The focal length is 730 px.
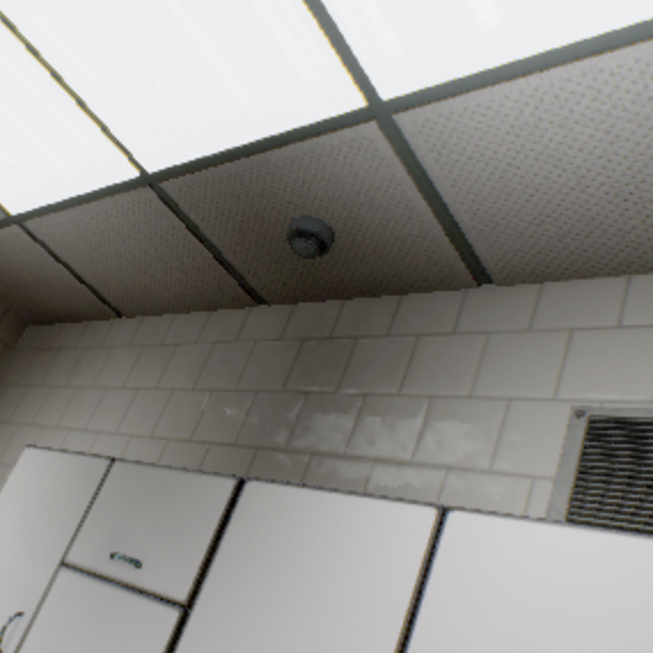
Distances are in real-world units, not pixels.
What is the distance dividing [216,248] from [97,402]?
3.53 feet

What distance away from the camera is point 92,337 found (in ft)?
12.8

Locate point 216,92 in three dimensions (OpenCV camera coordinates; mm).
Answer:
(-351, -715, 2274)

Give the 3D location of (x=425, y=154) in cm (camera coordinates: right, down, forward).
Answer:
(26, -49, 225)

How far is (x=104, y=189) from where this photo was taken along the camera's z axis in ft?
9.55

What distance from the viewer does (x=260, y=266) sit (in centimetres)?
301

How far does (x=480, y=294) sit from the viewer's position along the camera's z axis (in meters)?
2.67

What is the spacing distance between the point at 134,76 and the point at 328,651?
1783mm

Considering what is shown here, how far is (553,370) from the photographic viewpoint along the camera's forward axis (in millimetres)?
2343

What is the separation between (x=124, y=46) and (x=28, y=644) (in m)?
1.87

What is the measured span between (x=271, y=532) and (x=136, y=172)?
59.6 inches

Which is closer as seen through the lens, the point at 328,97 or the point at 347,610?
the point at 347,610

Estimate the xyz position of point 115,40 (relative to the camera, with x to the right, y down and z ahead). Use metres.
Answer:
(-0.65, -0.87, 2.21)

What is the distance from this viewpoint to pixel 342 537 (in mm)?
1796

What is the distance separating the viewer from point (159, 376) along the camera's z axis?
3.35m

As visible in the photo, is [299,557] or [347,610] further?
[299,557]

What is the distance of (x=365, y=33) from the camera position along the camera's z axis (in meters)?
1.96

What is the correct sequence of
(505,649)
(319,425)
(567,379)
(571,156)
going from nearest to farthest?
1. (505,649)
2. (571,156)
3. (567,379)
4. (319,425)

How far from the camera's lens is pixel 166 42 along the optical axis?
7.09ft

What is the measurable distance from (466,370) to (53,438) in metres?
2.10

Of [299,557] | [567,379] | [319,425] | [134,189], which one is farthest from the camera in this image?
[134,189]

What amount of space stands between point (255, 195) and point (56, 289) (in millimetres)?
1725

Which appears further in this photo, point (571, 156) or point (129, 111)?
point (129, 111)
